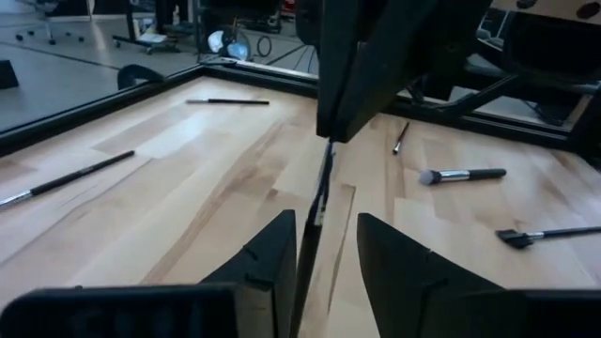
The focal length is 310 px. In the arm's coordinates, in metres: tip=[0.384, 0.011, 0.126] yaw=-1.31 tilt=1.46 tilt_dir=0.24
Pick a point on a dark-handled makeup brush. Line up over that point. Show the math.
Dark-handled makeup brush: at (518, 239)
Going straight down, the gripper lands at: (331, 224)
Error right in the image: about 0.220 m
Error up in the image: about 0.146 m (as if seen from straight overhead; perspective puts the point's pixel below the landing spot)
Image right, in the arm's axes = (cos(yaw), sin(yaw)) = (cos(-1.31), sin(-1.31)) = (0.258, -0.966)
Image up, in the arm's axes = (-sin(yaw), cos(yaw)) = (0.966, 0.258)
Move = error right * image right + error up * image up = 0.220 * (0.258, -0.966) + 0.146 * (0.966, 0.258) = (0.198, -0.175) m
Target = tip + move = (0.384, 0.011) + (0.198, -0.175) = (0.582, -0.164) m
Distance to move = sqrt(0.198^2 + (-0.175)^2) = 0.264 m
Lined up already (within 0.02 m)? 0.264 >= 0.02, so no
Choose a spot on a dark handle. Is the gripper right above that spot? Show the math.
Dark handle: at (61, 181)
Going straight down, the gripper lands at: (331, 224)
Error right in the image: about -0.226 m
Error up in the image: about 0.162 m
Image right, in the arm's axes = (cos(yaw), sin(yaw)) = (cos(-1.31), sin(-1.31)) = (0.258, -0.966)
Image up, in the arm's axes = (-sin(yaw), cos(yaw)) = (0.966, 0.258)
Move = error right * image right + error up * image up = -0.226 * (0.258, -0.966) + 0.162 * (0.966, 0.258) = (0.098, 0.260) m
Target = tip + move = (0.384, 0.011) + (0.098, 0.260) = (0.482, 0.271) m
Distance to move = sqrt(0.098^2 + 0.260^2) = 0.278 m
Lined up (within 0.02 m)? 0.278 >= 0.02, so no
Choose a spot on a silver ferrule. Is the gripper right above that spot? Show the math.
Silver ferrule: at (449, 175)
Going straight down, the gripper lands at: (331, 224)
Error right in the image: about 0.189 m
Error up in the image: about 0.251 m
Image right, in the arm's axes = (cos(yaw), sin(yaw)) = (cos(-1.31), sin(-1.31)) = (0.258, -0.966)
Image up, in the arm's axes = (-sin(yaw), cos(yaw)) = (0.966, 0.258)
Move = error right * image right + error up * image up = 0.189 * (0.258, -0.966) + 0.251 * (0.966, 0.258) = (0.291, -0.118) m
Target = tip + move = (0.384, 0.011) + (0.291, -0.118) = (0.675, -0.107) m
Distance to move = sqrt(0.291^2 + (-0.118)^2) = 0.314 m
Lined up (within 0.02 m)? 0.314 >= 0.02, so no
